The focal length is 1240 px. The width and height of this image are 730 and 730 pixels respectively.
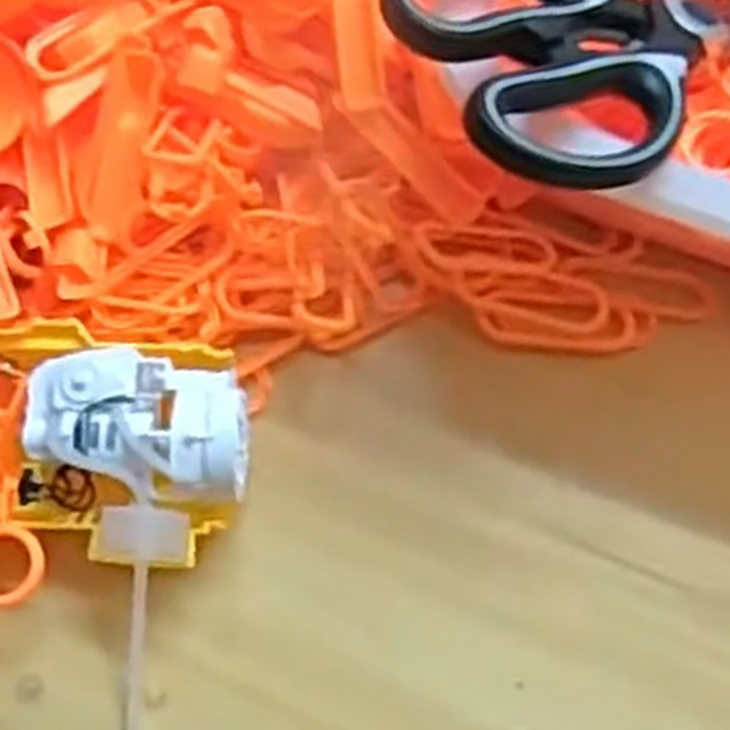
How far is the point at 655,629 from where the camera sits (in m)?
0.39

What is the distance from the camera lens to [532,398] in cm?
43.0

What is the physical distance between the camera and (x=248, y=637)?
1.299ft

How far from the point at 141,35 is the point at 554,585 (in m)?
0.22

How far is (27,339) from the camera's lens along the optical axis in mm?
397

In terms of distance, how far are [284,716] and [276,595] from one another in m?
0.04

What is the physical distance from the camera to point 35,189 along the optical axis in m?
0.40

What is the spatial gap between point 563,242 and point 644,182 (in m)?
0.09

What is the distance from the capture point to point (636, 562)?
40.2 cm

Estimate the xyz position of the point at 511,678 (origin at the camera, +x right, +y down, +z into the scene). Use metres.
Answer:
(0.045, 0.096, 0.391)

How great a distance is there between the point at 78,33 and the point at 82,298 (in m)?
0.09

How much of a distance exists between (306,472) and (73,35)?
0.17 meters

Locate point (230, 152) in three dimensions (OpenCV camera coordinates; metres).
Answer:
(-0.045, -0.072, 0.413)

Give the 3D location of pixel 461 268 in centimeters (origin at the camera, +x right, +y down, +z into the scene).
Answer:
(3.2, -3.3, 41.9)

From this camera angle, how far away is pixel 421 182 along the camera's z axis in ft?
1.35

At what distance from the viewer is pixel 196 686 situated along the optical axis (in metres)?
0.39

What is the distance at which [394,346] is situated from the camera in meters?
0.43

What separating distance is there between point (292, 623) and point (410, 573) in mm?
41
